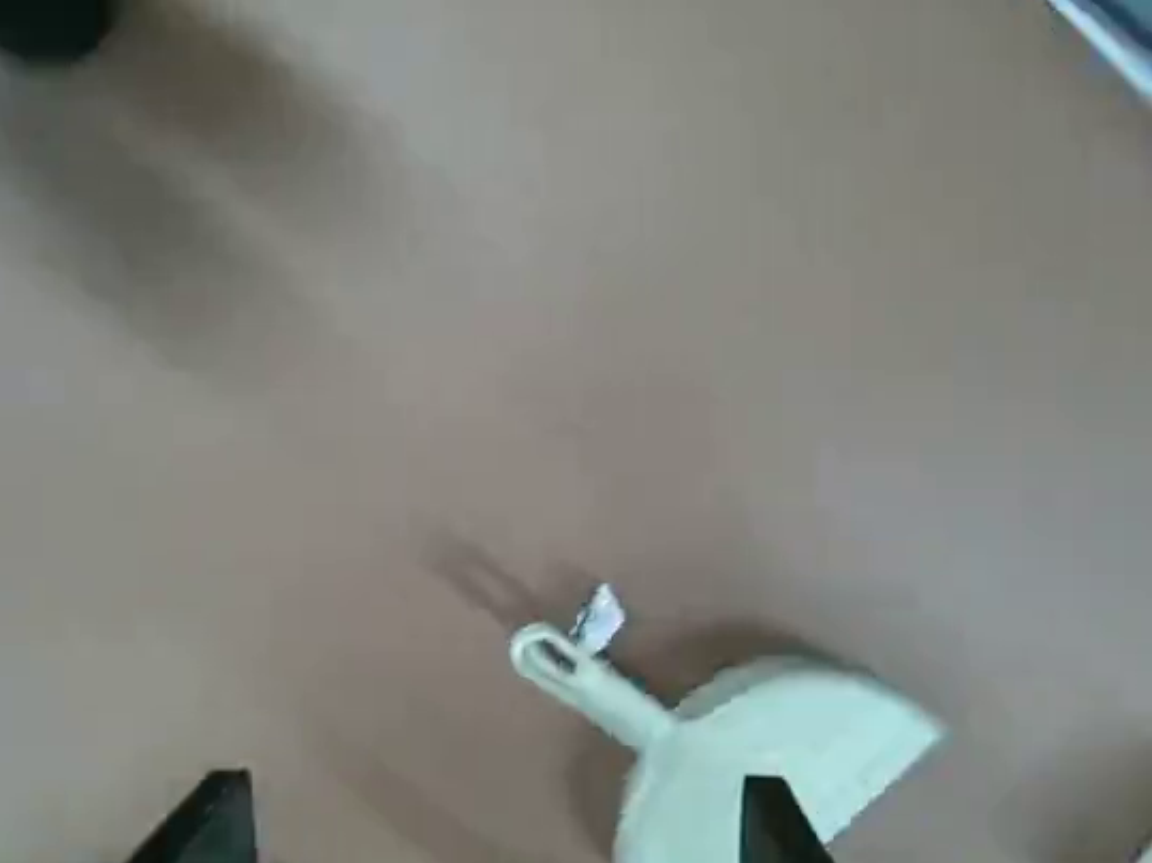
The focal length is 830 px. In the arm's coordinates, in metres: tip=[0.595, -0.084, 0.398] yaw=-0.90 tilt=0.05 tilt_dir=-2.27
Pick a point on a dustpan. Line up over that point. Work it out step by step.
Dustpan: at (802, 720)
Where the gripper would land: (537, 487)
Error right in the picture ≈ 0.176 m
Error up in the picture ≈ -0.156 m
Picture right, in the arm's axes = (cos(yaw), sin(yaw)) = (cos(-0.90), sin(-0.90)) = (0.622, -0.783)
Picture up, in the arm's axes = (-sin(yaw), cos(yaw)) = (0.783, 0.622)
Move = error right · picture right + error up · picture up = 0.176 · (0.622, -0.783) + (-0.156) · (0.783, 0.622) = (-0.013, -0.235) m
Target = tip + move = (0.595, -0.084) + (-0.013, -0.235) = (0.582, -0.319) m
Length of the move = √((-0.013)² + (-0.235)²) = 0.235 m
Lined up before moving (within 0.02 m)? 0.235 ≥ 0.02, so no
